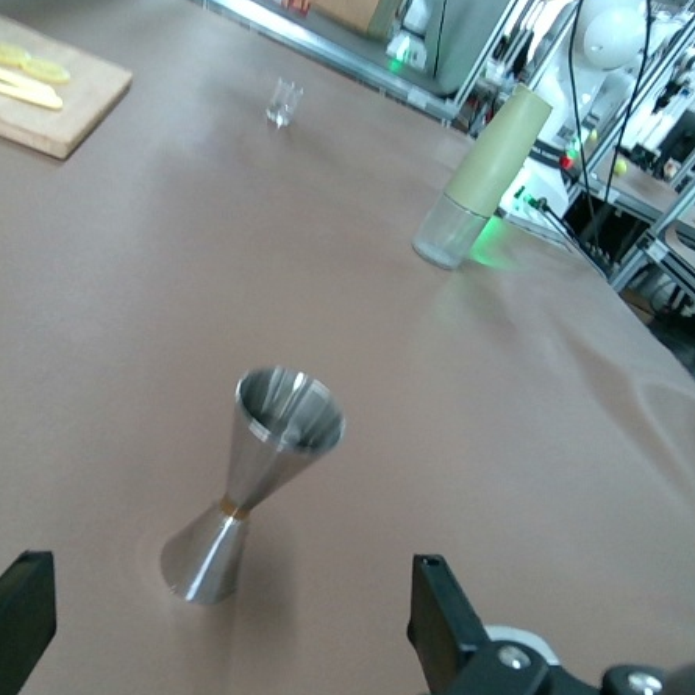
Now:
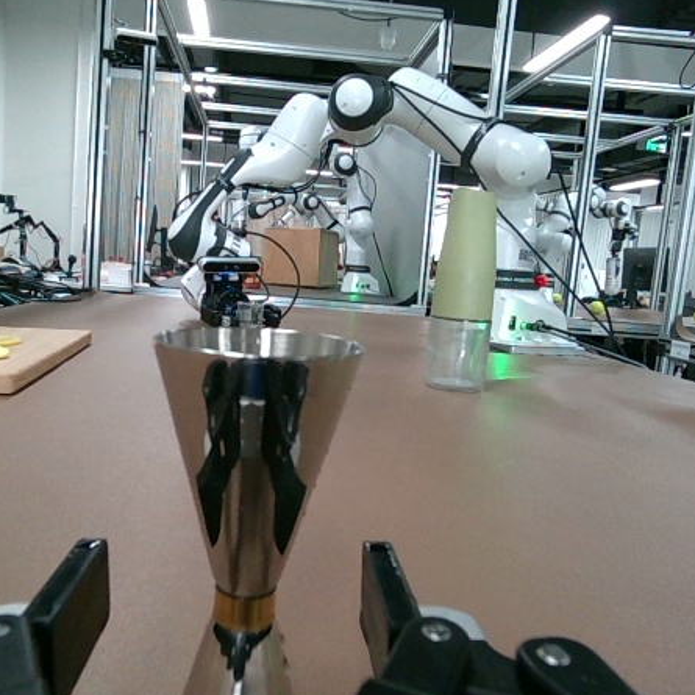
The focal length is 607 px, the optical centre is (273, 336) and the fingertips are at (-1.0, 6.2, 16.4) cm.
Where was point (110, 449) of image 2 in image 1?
[145, 260]
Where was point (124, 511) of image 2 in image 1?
[135, 357]
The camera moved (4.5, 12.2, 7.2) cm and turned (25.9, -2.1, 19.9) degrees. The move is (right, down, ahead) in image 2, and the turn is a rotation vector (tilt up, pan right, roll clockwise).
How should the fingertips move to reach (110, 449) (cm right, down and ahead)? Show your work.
In image 1: (145, 260)
Lens distortion: small
Without the rotation = (145, 260) rotated by (-25.9, 2.1, -19.9) degrees = (191, 585)
Parallax in y = 585 - 449 = 136 px
Pixels from centre = 585 - 336 = 249 px
Depth = (focal length * move down - pixels from centre * move ahead) / parallax = (607 * 12.2 - 249 * 7.2) / 136 = (7405.4 - 1792.8) / 136 = 5612.6 / 136 = 41.3 cm
Right of the camera = (x - centre x) * depth / focal length = (110 - 273) * 41.3 / 607 = -11.1 cm
Down from the camera = (y - centre y) * depth / focal length = (449 - 336) * 41.3 / 607 = 7.7 cm
From the fingertips = (right, down, depth) - fingertips = (-11.1, 7.7, 41.3) - (-1.0, 6.2, 16.4) = (-10.1, 1.5, 24.9) cm
Between the fingers? no
